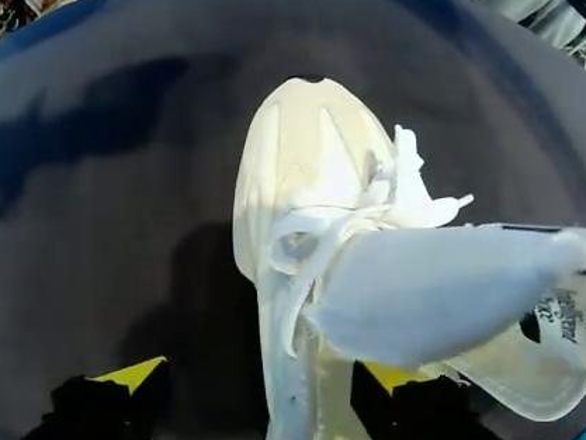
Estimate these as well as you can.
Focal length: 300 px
Query: Would you say the spot at column 87, row 281 sits under 0.3 metres away from the camera?
Result: Yes.
Query: What's the length of the vector from the spot at column 87, row 281 to the spot at column 290, row 58? Roughly is fine.
Result: 0.23 metres or so.
Query: Depth of the spot at column 415, row 27 from the viewer? Roughly is fine.
Result: Looks like 0.25 metres.
